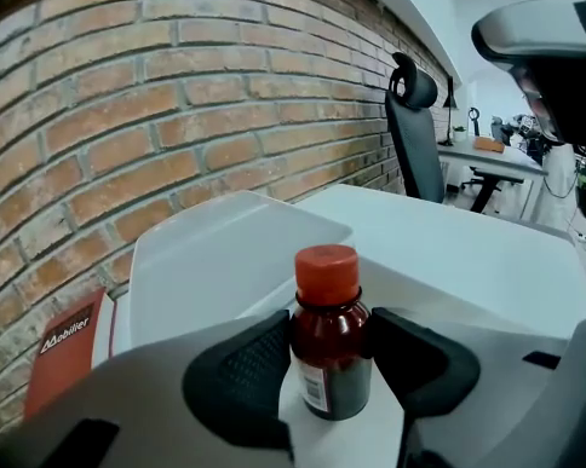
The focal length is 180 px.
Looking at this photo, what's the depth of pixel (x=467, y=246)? About 0.196 meters from the camera.
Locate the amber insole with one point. There isn't an amber insole in this view.
